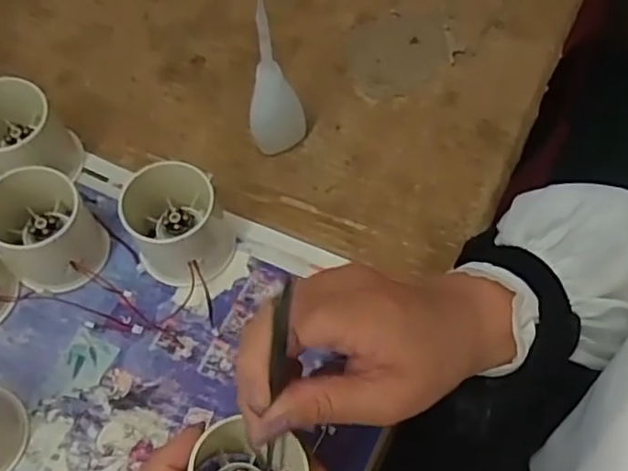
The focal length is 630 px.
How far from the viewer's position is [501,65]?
452 millimetres

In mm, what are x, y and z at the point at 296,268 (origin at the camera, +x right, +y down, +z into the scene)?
(-10, 21, 382)

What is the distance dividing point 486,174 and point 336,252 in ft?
0.36

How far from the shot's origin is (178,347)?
35.6 centimetres

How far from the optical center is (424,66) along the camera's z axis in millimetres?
453

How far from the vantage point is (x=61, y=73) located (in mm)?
455

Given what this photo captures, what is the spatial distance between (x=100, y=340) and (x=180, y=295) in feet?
0.17

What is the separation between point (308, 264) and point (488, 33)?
0.22m

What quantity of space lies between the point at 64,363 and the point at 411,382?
20.6cm

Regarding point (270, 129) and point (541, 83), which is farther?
point (541, 83)

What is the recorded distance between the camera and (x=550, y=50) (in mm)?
461

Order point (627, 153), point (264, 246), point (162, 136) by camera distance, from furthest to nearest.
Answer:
point (627, 153) > point (162, 136) > point (264, 246)

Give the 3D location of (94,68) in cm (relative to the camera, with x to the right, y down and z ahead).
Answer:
(-14.7, -11.1, 45.6)

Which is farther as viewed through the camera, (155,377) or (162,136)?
(162,136)

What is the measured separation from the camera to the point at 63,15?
48.0 cm

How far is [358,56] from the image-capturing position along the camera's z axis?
1.512ft

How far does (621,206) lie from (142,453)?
29.1 cm

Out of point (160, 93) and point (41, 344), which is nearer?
point (41, 344)

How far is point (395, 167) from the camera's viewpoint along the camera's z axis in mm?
413

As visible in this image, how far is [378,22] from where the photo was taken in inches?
18.69

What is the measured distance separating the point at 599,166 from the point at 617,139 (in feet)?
0.27

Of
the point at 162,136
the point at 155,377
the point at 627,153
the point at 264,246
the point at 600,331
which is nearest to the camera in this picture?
the point at 600,331

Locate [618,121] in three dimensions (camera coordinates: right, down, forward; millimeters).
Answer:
(727, -267, 1501)
